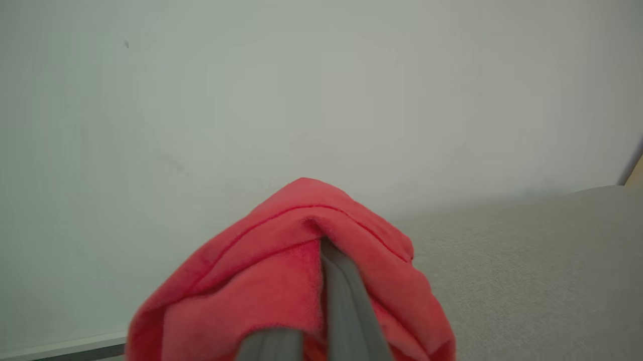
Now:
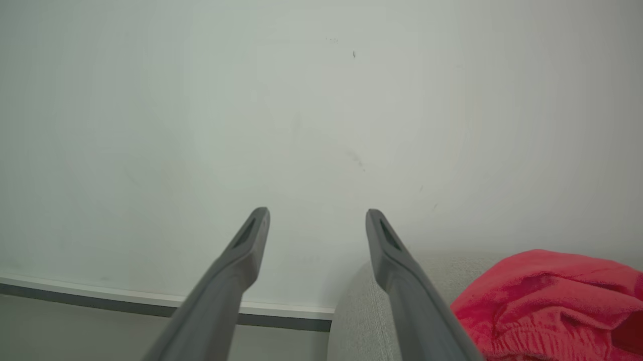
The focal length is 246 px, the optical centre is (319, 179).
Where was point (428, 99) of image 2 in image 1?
[233, 98]
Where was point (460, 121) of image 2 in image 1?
[275, 116]
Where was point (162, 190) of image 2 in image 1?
out of view
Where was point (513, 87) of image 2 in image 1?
[319, 76]
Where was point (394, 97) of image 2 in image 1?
[192, 100]
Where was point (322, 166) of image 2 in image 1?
[134, 185]
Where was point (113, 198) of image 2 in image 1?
out of view
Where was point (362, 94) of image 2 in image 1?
[153, 101]
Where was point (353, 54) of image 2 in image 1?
[125, 57]
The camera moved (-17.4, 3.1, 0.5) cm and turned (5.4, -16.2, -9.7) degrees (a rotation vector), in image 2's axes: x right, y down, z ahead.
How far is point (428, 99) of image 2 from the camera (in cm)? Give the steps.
Same point in image 1: (233, 98)
Lens distortion: small
Corrected for the turn = (233, 98) rotated by (-5.4, 16.2, 9.7) degrees = (318, 120)
Disparity in x = 318 - 428 = -110 px
Pixels from centre = 318 - 319 = -1 px
Depth = (focal length * move right - pixels from centre * move ahead) / disparity = (246 * (-17.4) - (-1) * 0.5) / (-110) = (-4280.4 - (-0.5)) / (-110) = -4279.9 / (-110) = 38.9 cm
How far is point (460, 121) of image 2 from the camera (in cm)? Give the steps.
Same point in image 1: (275, 116)
Lens distortion: small
Corrected for the turn = (275, 116) rotated by (-5.4, 16.2, 9.7) degrees = (354, 140)
Disparity in x = 354 - 460 = -106 px
Pixels from centre = 354 - 319 = 35 px
Depth = (focal length * move right - pixels from centre * move ahead) / disparity = (246 * (-17.4) - 35 * 0.5) / (-106) = (-4280.4 - 17.5) / (-106) = -4297.9 / (-106) = 40.5 cm
